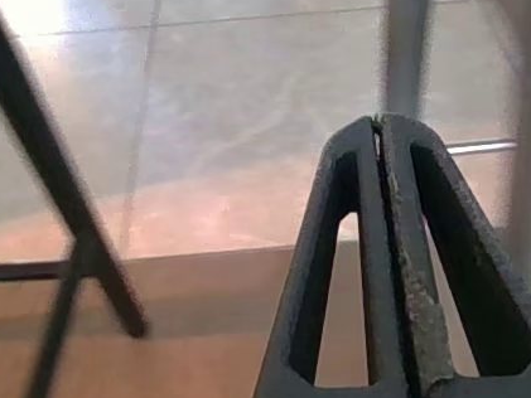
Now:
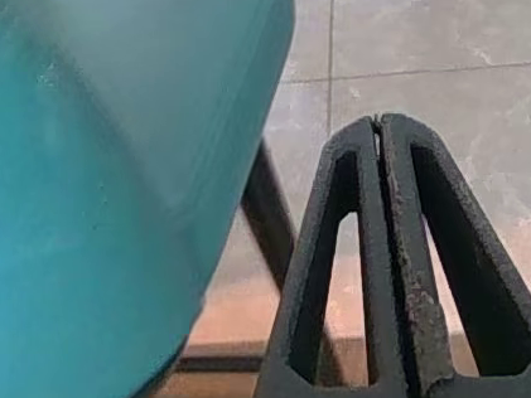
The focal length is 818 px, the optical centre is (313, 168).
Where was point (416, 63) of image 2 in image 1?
[242, 11]
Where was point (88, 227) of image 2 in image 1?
out of view
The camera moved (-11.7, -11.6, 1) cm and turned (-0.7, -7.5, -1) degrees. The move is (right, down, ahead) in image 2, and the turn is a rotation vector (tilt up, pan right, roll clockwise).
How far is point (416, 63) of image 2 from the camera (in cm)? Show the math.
Same point in image 1: (242, 11)
Lens distortion: small
Corrected for the turn = (242, 11) rotated by (0.7, 7.5, 1) degrees = (352, 1)
Shift in x = 352 − 416 = -64 px
Pixels from centre = 352 − 313 = 39 px
Depth = (focal length × move right − pixels from centre × move ahead) ÷ shift = (818 × (-11.7) − 39 × 1) ÷ (-64) = (-9570.6 − 39) ÷ (-64) = -9609.6 ÷ (-64) = 150.2 cm
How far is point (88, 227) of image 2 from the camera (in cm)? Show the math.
Same point in image 1: out of view, so can't triangulate
Depth ≈ 27.2 cm
